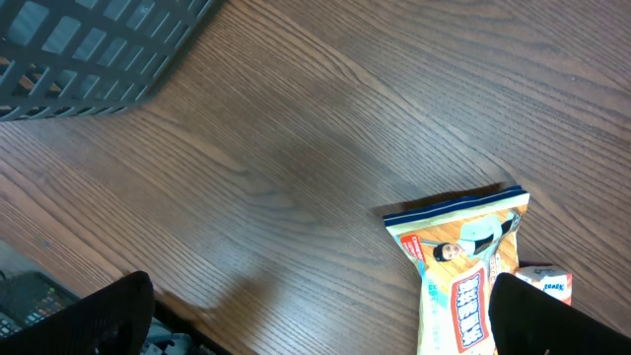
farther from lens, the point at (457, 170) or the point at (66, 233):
point at (66, 233)
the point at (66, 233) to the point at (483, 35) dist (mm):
533
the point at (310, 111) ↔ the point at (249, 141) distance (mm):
75
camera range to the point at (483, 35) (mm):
320
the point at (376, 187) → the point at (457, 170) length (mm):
88
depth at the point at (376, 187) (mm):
350
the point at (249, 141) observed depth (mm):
359
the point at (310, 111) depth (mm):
347
